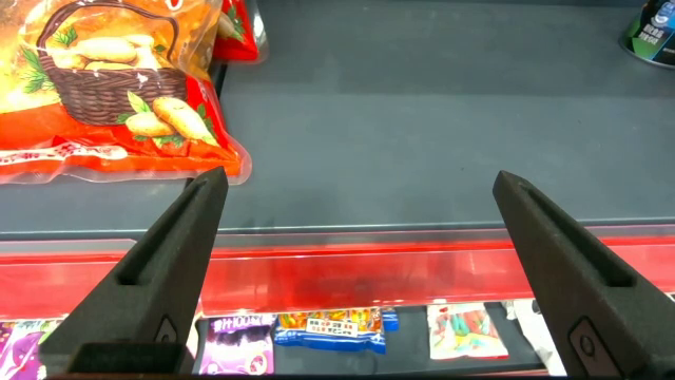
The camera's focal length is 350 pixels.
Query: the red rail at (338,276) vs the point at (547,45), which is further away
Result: the point at (547,45)
